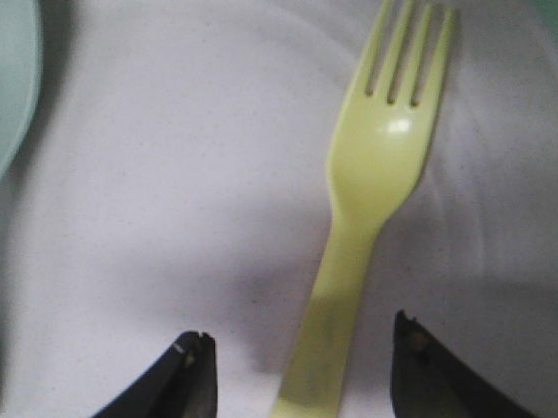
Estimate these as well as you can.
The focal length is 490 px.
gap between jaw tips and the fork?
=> around 61 millimetres
